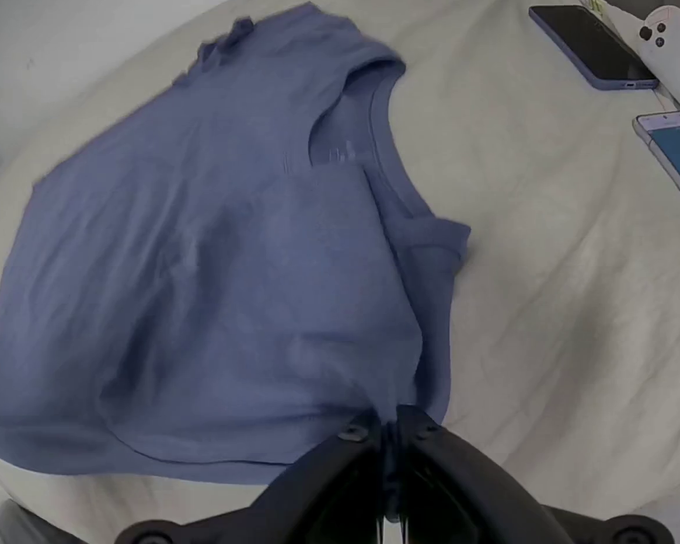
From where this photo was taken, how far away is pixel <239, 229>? about 22 centimeters
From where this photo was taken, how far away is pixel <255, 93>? about 31 centimeters
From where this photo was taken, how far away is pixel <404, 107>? about 23 centimeters
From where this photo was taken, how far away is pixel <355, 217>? about 19 centimeters
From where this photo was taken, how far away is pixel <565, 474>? about 10 centimeters
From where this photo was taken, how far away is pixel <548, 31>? about 23 centimeters
